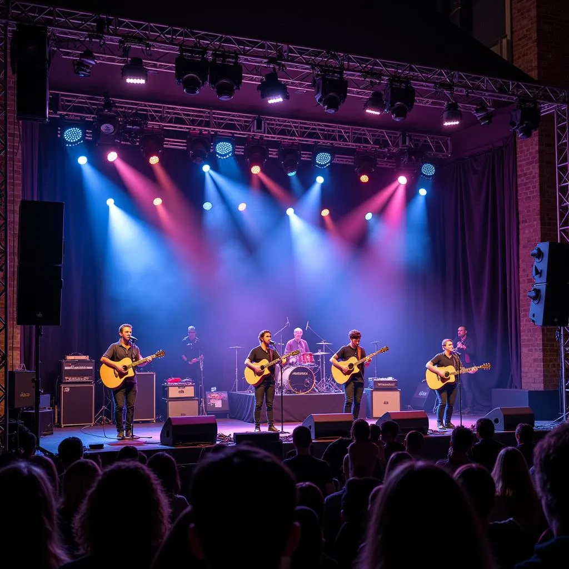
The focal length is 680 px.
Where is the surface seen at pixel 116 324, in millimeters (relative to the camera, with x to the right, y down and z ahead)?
(-3860, 928, 15664)

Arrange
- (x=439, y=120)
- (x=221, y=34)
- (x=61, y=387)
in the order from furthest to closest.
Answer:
(x=439, y=120) → (x=61, y=387) → (x=221, y=34)

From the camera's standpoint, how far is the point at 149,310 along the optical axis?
16.2 meters

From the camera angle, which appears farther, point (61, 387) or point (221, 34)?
point (61, 387)

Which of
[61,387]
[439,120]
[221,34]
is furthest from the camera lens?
[439,120]

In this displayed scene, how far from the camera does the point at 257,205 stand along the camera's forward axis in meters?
17.5

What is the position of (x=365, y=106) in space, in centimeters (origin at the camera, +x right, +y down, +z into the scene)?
(144, -317, 1212)

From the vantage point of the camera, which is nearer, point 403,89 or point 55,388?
point 403,89

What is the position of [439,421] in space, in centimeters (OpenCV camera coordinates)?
(278, 245, 1216)

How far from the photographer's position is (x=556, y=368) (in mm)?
13773

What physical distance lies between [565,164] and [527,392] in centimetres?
455

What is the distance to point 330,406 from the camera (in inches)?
579

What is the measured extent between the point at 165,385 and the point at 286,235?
5.44 meters

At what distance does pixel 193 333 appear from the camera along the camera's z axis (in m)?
15.9

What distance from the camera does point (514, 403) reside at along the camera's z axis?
14.1 metres

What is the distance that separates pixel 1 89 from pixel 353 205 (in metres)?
9.81

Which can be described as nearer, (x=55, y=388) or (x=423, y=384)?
(x=55, y=388)

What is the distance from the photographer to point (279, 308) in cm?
1761

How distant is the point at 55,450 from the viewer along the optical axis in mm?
9805

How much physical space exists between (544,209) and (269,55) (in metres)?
6.70

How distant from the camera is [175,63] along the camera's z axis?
1044 centimetres

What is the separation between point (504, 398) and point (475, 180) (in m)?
5.54

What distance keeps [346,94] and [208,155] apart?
5.72 metres
